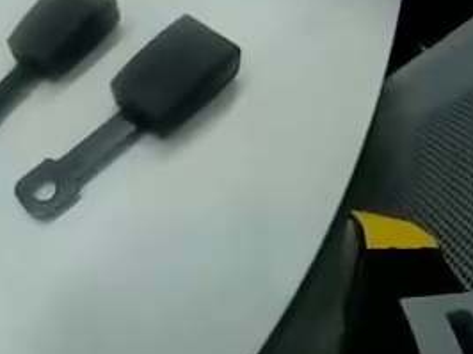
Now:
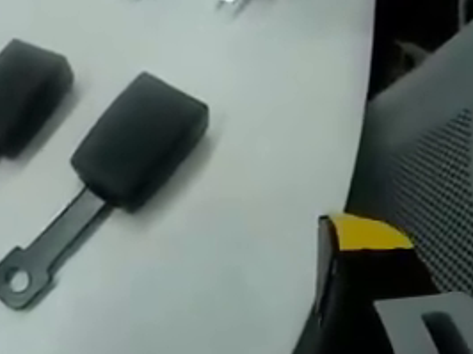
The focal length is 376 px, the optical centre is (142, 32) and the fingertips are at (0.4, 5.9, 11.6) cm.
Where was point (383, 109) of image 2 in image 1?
[399, 85]
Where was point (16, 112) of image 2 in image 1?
[63, 40]
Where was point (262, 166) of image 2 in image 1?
[285, 114]
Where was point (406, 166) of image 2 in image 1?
[419, 134]
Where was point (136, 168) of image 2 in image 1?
[169, 97]
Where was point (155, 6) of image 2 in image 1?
out of view
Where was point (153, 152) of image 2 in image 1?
[187, 85]
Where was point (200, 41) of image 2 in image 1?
[238, 1]
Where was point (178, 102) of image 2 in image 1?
[215, 43]
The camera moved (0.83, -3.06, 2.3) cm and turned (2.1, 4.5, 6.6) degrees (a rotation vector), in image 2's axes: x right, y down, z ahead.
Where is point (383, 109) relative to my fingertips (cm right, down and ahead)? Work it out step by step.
Match in image 1: (399, 85)
Lens distortion: too large to triangulate
Estimated depth: about 23.2 cm
Right of the camera: about 17.7 cm
Down from the camera: about 5.6 cm
From the fingertips = (right, down, depth) - fingertips = (17.7, 5.6, 23.2) - (0.4, 5.9, 11.6) = (17.3, -0.3, 11.6) cm
Between the fingers? no
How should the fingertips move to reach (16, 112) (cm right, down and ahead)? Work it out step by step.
Match in image 1: (63, 40)
Lens distortion: too large to triangulate
Estimated depth: about 21.9 cm
Right of the camera: about -7.8 cm
Down from the camera: about 4.9 cm
From the fingertips = (right, down, depth) - fingertips = (-7.8, 4.9, 21.9) - (0.4, 5.9, 11.6) = (-8.2, -1.0, 10.3) cm
Between the fingers? no
